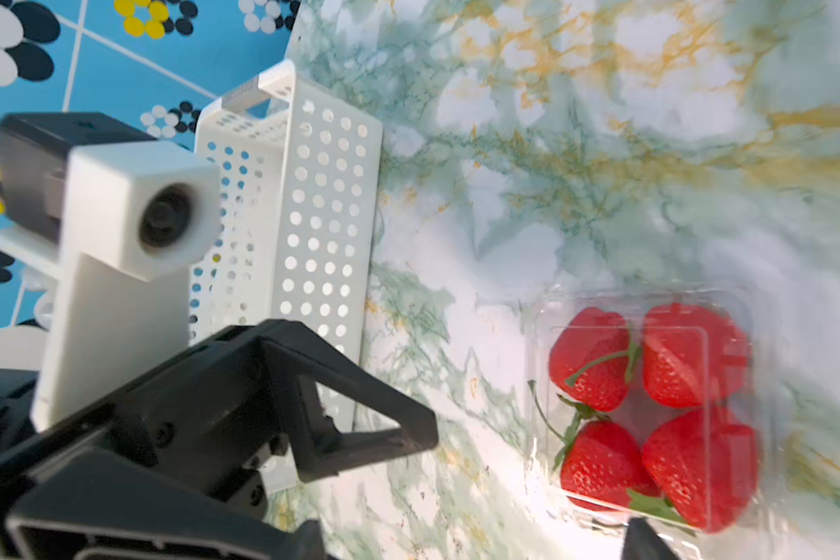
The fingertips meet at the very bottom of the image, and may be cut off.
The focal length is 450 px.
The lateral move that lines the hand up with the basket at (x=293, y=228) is 0.121 metres left.
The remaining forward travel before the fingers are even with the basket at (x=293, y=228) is 0.240 metres.
